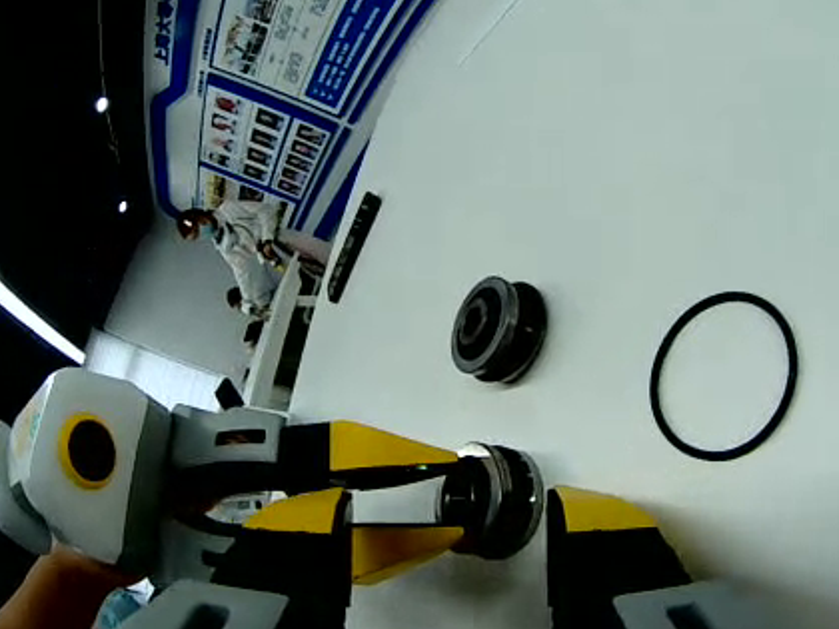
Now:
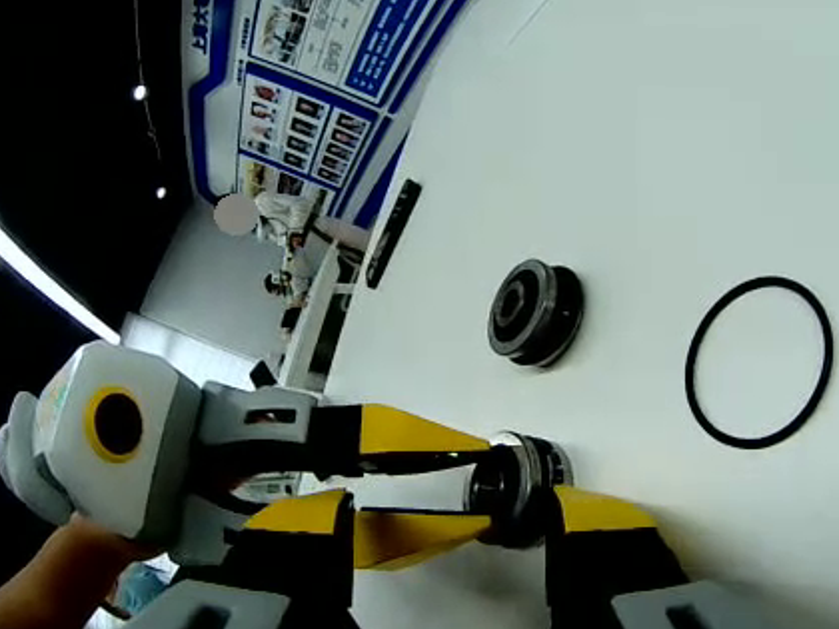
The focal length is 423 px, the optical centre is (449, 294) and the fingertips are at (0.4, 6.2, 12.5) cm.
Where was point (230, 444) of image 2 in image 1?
[203, 466]
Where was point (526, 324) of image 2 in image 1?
[489, 341]
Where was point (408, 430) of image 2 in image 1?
[376, 445]
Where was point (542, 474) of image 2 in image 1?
[512, 483]
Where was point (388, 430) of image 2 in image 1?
[357, 446]
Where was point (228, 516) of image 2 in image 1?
[205, 538]
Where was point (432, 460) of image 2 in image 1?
[402, 474]
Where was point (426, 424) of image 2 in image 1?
[394, 438]
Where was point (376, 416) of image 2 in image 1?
[344, 432]
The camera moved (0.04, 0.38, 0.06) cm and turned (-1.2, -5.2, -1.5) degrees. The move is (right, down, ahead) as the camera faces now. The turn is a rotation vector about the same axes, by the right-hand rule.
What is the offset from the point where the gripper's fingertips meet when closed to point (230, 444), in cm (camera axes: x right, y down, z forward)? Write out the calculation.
Match in image 1: (203, 466)
Lens distortion: too large to triangulate
Estimated depth: about 14.7 cm
Right of the camera: about -8.8 cm
Down from the camera: about 6.1 cm
From the fingertips = (right, down, depth) - fingertips = (-8.8, 6.1, 14.7) - (0.4, 6.2, 12.5) = (-9.2, -0.1, 2.2) cm
Would closing now pinch that exact spot? no
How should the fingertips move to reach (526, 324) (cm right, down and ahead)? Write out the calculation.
Match in image 1: (489, 341)
Lens distortion: small
Corrected for the turn = (489, 341) rotated by (1.2, 5.2, 1.5) degrees = (527, 334)
Disparity in y = 334 - 324 = 10 px
Pixels from centre = 334 - 294 = 40 px
Depth = (focal length * move down - pixels from centre * move ahead) / disparity = (423 * 0.38 - 40 * 0.06) / 10 = (160.74 - 2.4) / 10 = 158.34 / 10 = 15.8 cm
Right of the camera = (x - centre x) * depth / focal length = (526 - 449) * 15.8 / 423 = 2.9 cm
Down from the camera = (y - centre y) * depth / focal length = (324 - 294) * 15.8 / 423 = 1.1 cm
From the fingertips = (right, down, depth) - fingertips = (2.9, 1.1, 15.8) - (0.4, 6.2, 12.5) = (2.5, -5.1, 3.3) cm
Would closing now pinch that exact spot? no
